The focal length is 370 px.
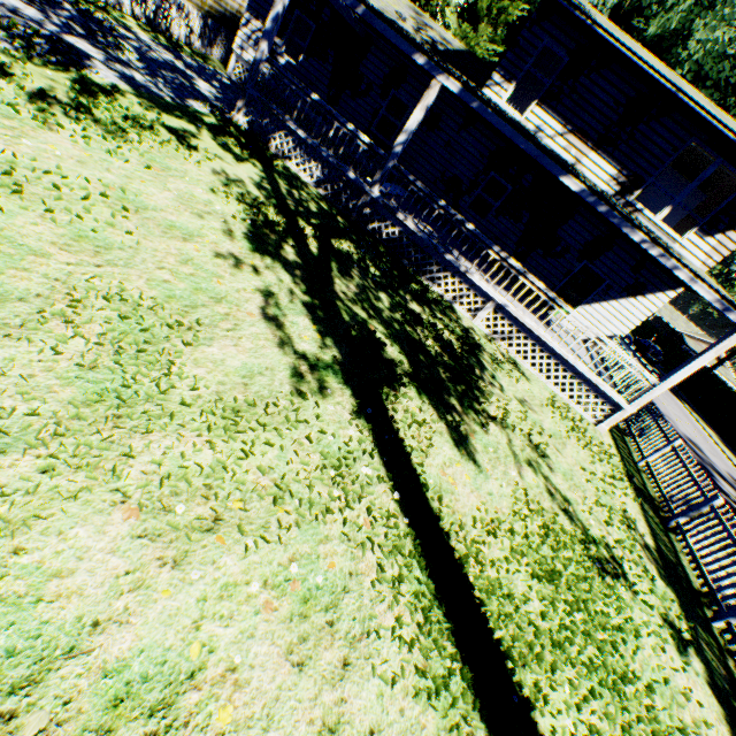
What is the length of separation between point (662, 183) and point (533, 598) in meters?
19.4

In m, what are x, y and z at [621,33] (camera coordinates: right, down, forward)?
(10.03, -13.21, 14.55)

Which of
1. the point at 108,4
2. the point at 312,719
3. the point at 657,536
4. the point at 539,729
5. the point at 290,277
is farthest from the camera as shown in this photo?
the point at 108,4

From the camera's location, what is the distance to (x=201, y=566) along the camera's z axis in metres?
2.78

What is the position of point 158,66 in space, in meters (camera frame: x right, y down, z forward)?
(-6.37, -9.16, 11.17)

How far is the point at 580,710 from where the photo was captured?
3.78 metres

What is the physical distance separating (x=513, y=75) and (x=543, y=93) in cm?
123

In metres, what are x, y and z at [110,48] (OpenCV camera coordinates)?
(-6.83, -8.48, 9.78)

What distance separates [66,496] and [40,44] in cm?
1003

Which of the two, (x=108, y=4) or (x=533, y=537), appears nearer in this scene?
(x=533, y=537)

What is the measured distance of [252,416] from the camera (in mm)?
4031

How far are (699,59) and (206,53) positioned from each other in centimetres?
2435

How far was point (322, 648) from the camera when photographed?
9.41 ft

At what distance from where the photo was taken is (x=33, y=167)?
4695 mm

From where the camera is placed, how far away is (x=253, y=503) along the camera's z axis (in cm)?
336

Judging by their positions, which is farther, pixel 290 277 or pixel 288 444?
pixel 290 277

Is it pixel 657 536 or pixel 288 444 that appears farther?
pixel 657 536

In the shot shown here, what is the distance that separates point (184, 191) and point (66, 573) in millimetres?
6429

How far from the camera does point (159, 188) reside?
20.5ft

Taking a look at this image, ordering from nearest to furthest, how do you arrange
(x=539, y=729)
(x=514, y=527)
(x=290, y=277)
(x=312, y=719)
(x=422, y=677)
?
(x=312, y=719) → (x=422, y=677) → (x=539, y=729) → (x=514, y=527) → (x=290, y=277)

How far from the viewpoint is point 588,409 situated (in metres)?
12.2

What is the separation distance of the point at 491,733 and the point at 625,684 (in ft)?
8.39

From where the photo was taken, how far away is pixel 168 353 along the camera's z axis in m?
3.97
